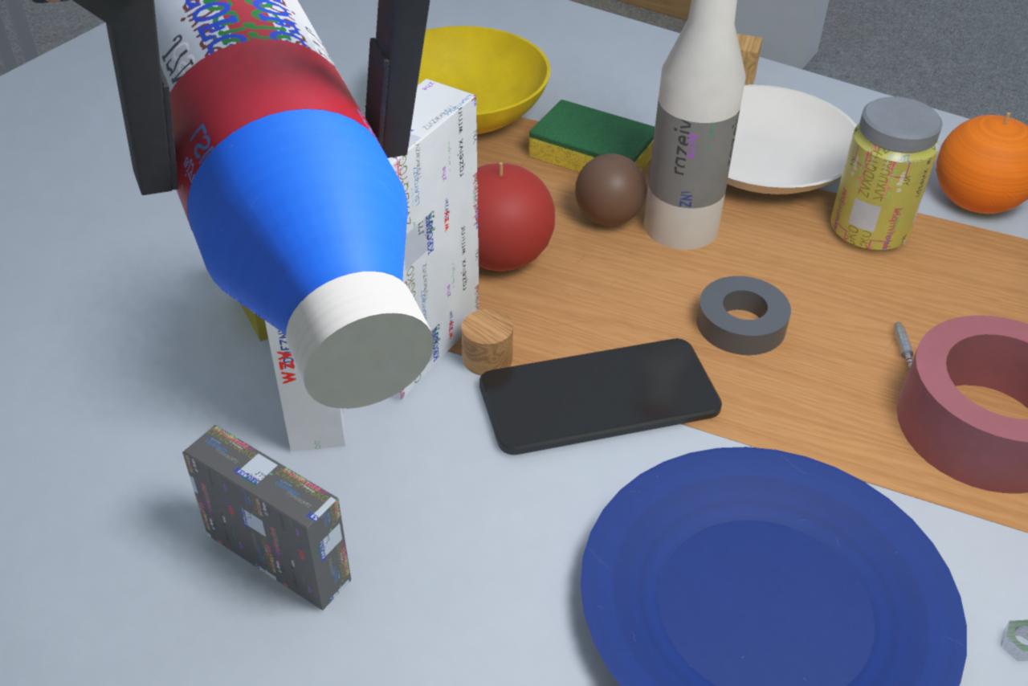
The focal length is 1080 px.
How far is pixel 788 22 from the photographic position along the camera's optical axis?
98.84 inches

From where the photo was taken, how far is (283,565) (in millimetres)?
604

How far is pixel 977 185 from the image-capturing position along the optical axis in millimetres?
850

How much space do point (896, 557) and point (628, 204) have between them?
34.0cm

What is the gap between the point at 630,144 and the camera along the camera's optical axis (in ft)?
2.987

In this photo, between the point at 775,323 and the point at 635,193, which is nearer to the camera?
the point at 775,323

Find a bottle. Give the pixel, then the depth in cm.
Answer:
(291, 194), 24.0 cm

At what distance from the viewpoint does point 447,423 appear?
0.715 m

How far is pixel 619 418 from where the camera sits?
708 mm

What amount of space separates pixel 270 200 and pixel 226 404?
50.9 cm

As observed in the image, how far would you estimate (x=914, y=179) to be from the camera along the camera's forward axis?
2.625 ft

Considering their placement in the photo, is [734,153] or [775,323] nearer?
[775,323]

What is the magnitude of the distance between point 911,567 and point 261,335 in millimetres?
452

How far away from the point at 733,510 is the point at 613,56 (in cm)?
56.7

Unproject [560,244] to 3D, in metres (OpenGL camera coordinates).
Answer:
(0.037, 0.078, -0.853)

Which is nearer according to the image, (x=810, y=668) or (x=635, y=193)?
(x=810, y=668)

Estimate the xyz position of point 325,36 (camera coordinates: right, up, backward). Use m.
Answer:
(-0.191, 0.310, -1.095)

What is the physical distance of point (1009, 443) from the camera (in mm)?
648
